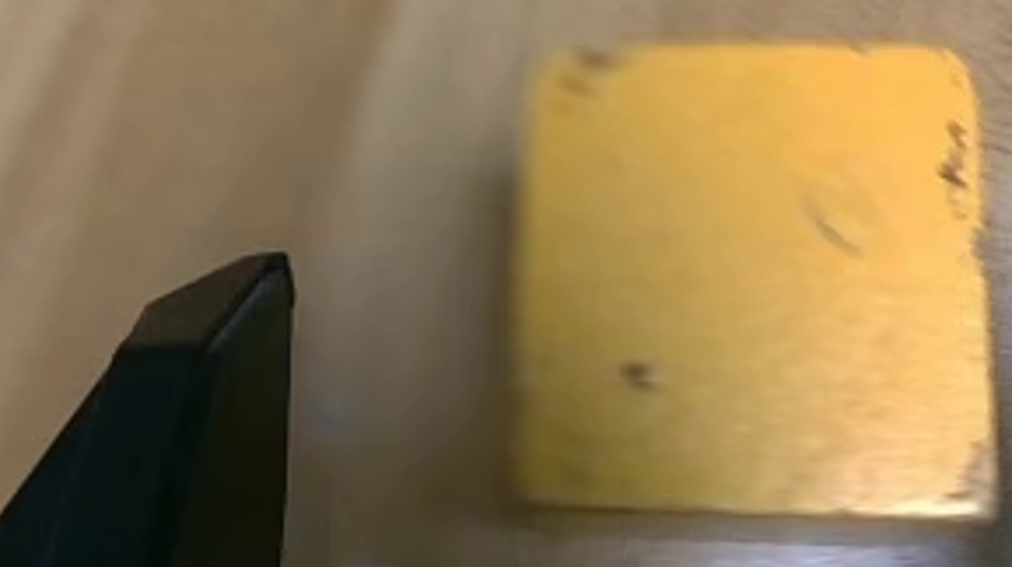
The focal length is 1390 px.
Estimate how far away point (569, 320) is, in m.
0.116
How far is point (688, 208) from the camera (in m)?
0.118
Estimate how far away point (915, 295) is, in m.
0.115
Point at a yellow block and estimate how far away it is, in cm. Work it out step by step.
Location: (751, 278)
Edges: (752, 43), (752, 516)
Size in pixels = 516 - 43 = 473 px
Physical size ≈ 4.1 cm
Distance = focal length * physical size / size in pixels = 1390 * 4.1 / 473 = 12.0 cm
